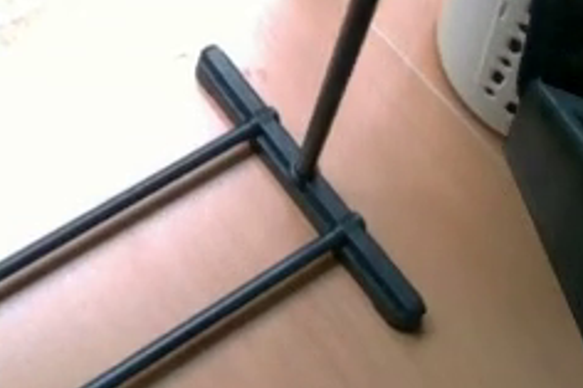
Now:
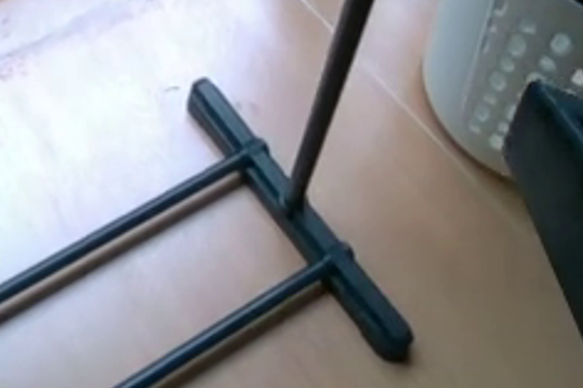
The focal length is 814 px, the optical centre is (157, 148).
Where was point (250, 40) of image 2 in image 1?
[259, 4]
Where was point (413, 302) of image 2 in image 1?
[425, 273]
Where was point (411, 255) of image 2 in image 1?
[424, 225]
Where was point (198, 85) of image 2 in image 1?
[207, 52]
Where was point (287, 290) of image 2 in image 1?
[299, 261]
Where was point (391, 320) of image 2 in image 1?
[403, 291]
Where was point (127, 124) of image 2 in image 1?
[135, 92]
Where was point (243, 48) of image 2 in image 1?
[252, 12]
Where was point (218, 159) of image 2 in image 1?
[228, 128]
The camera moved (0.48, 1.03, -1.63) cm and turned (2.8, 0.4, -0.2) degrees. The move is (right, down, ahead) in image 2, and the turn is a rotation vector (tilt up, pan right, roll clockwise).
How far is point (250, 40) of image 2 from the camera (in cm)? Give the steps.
In image 1: (259, 4)
Lens distortion: small
Without the rotation = (259, 4) rotated by (-2.8, -0.4, 0.2) degrees = (253, 45)
Shift in y = 45 − 40 = 5 px, too small to triangulate
Estimated depth ≈ 109.1 cm
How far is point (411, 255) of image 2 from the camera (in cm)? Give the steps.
In image 1: (424, 225)
Lens distortion: small
Without the rotation = (424, 225) rotated by (-2.8, -0.4, 0.2) degrees = (419, 266)
Shift in y = 266 − 255 = 11 px
Pixels from centre = 266 − 148 = 118 px
Depth = (focal length × move down − pixels from centre × move ahead) ÷ shift = (814 × 1.03 − 118 × (-1.63)) ÷ 11 = (838.42 − (-192.34)) ÷ 11 = 1030.76 ÷ 11 = 93.7 cm
